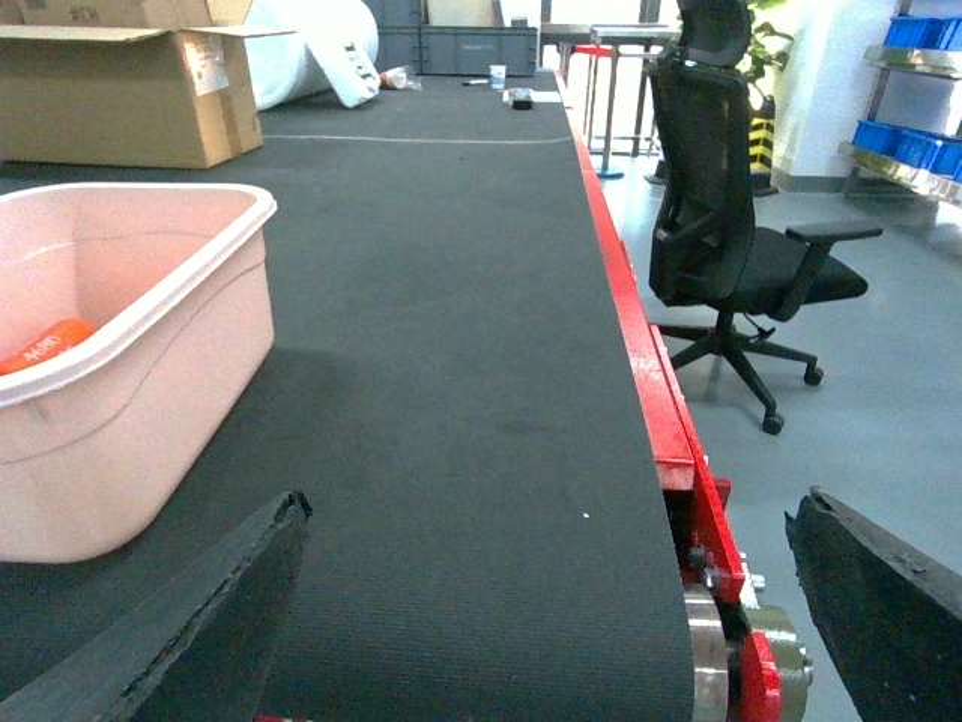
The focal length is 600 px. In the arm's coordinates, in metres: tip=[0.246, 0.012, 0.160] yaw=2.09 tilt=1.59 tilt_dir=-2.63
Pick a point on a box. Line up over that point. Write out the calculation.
Box: at (108, 421)
Spot straight below the gripper: below the image
Gap right in the image ≈ -0.212 m
Gap up in the image ≈ 0.183 m
Image right, in the arm's axes = (cos(yaw), sin(yaw)) = (cos(2.09), sin(2.09)) = (-0.496, 0.868)
Image up, in the arm's axes = (-sin(yaw), cos(yaw)) = (-0.868, -0.496)
Move = gap right · image right + gap up · image up = -0.212 · (-0.496, 0.868) + 0.183 · (-0.868, -0.496) = (-0.054, -0.275) m
New position = tip + move = (0.246, 0.012) + (-0.054, -0.275) = (0.192, -0.263) m
Length of the move = √((-0.054)² + (-0.275)²) = 0.280 m
Lined up to begin with (within 0.02 m)? 0.280 ≥ 0.02, so no
